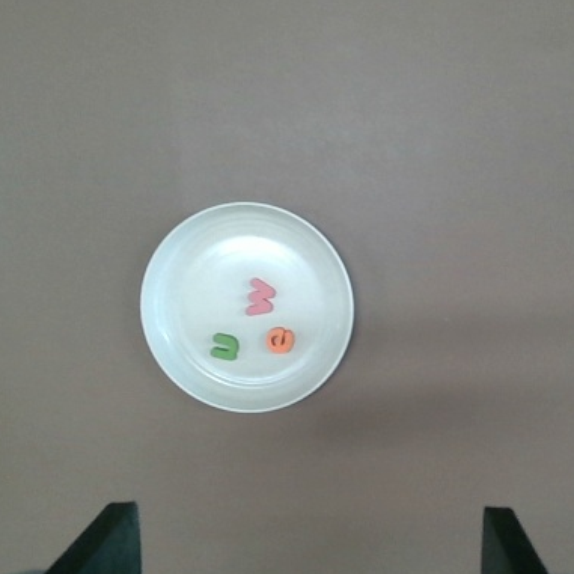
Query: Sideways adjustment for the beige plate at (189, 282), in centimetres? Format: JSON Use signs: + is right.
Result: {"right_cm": -14.5}
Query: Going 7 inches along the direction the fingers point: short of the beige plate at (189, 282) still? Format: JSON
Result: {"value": true}
